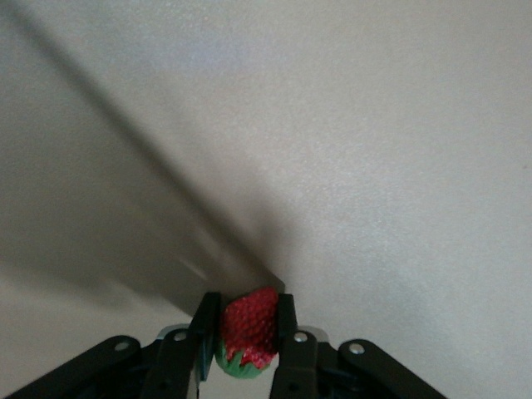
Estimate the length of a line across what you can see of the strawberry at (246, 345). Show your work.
Physical size ≈ 3.5 cm
Endpoints: (245, 378), (248, 294)
Size in pixels = √((248 − 245)² + (378 − 294)²) = 84 px
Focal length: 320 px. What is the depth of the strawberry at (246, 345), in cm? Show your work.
Depth = focal length × physical size ÷ size in pixels = 320 × 3.5 ÷ 84 = 13.3 cm
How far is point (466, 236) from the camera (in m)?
0.156
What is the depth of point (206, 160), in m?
0.131
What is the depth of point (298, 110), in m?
0.130
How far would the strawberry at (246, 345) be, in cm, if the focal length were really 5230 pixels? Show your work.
Depth = focal length × physical size ÷ size in pixels = 5230 × 3.5 ÷ 84 = 217.9 cm
